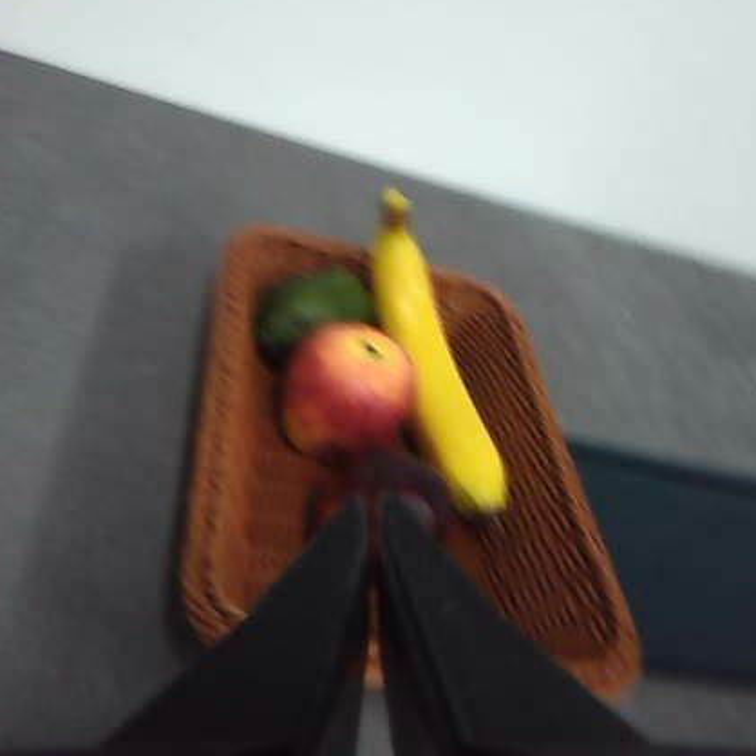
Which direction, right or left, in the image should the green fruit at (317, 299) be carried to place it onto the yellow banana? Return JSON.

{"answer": "right"}

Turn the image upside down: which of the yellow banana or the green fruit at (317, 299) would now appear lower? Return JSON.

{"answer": "the green fruit"}

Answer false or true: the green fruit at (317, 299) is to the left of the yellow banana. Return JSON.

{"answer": "true"}

